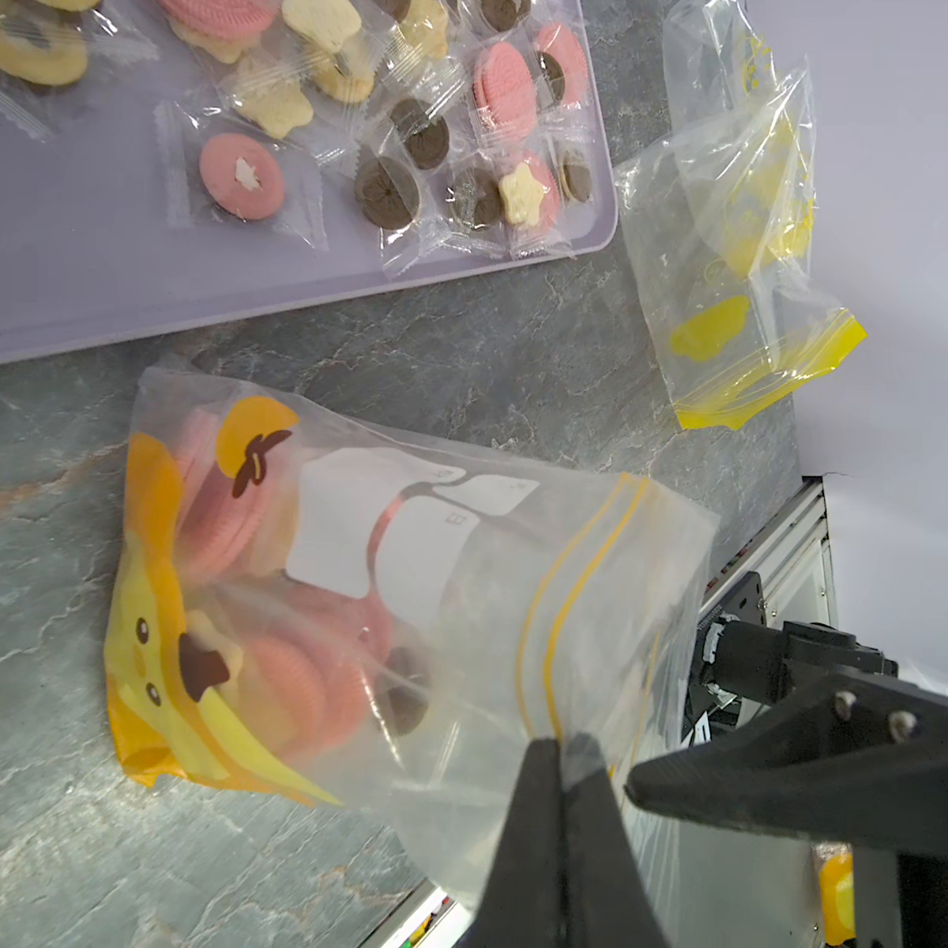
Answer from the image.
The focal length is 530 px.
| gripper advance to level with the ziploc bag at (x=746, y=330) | 32.5 cm |
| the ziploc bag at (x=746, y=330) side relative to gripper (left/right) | Right |
